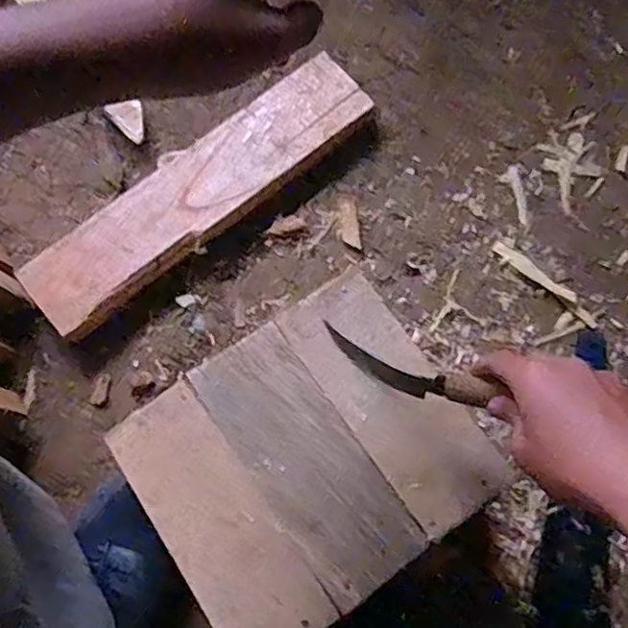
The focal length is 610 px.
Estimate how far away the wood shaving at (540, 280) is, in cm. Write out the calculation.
Edge pixels: (494, 242), (595, 321)
Actual span ≈ 14.3 cm
Span in the image = √((595 - 494)² + (321 - 242)²) = 128 px
Distance = focal length × actual span / span in the image = 610 × 14.3 / 128 = 68.1 cm
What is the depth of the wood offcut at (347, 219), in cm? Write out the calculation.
Edge pixels: (344, 194), (351, 248)
Actual span ≈ 6.1 cm
Span in the image = √((351 - 344)² + (248 - 194)²) = 54 px
Distance = focal length × actual span / span in the image = 610 × 6.1 / 54 = 68.9 cm
